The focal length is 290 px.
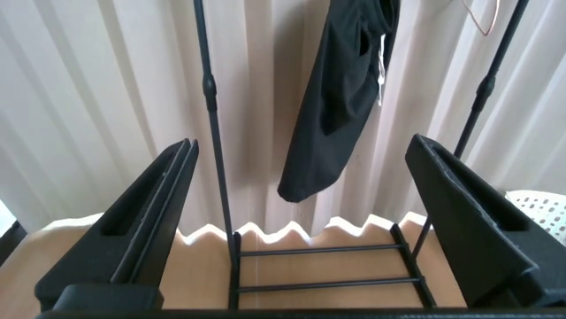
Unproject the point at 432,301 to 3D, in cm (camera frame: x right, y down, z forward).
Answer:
(58.5, 54.6, 110.7)

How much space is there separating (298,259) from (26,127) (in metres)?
1.180

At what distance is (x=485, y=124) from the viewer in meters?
1.123

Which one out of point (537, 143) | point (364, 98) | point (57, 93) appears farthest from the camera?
point (537, 143)

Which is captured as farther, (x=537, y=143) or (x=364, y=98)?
(x=537, y=143)

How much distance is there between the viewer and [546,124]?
44.69 inches

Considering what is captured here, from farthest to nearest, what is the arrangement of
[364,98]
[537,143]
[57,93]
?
[537,143] → [57,93] → [364,98]

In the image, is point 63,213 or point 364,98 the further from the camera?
point 63,213

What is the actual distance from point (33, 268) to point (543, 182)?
238.3cm

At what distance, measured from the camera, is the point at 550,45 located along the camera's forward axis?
0.936 meters

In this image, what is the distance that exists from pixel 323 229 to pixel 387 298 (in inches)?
16.56

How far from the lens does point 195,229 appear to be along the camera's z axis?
1382 millimetres

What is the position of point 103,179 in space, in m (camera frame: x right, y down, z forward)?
(-0.751, 0.080, 1.213)

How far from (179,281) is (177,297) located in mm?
70

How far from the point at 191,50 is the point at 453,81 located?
2.888 ft

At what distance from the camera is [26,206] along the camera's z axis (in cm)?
130.4

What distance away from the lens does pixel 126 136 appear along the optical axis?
1.074 meters

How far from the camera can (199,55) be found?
89.4cm

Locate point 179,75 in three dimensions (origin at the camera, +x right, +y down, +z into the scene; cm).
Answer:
(-32.7, -27.2, 92.6)

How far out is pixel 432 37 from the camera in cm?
91.4

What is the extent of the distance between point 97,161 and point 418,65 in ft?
4.135

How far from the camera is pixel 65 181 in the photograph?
1.214m

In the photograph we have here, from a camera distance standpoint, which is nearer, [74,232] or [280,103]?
[280,103]
